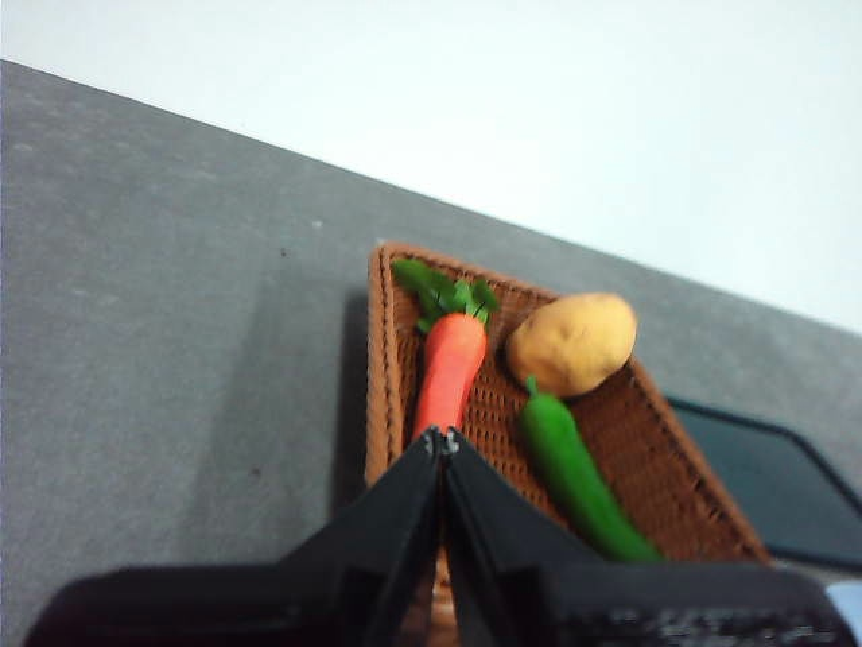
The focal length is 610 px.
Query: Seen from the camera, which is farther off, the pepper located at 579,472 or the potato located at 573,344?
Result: The potato.
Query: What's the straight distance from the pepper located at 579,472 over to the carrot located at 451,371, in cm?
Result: 9cm.
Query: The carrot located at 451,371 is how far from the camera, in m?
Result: 0.35m.
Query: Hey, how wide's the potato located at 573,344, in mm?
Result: 64mm.
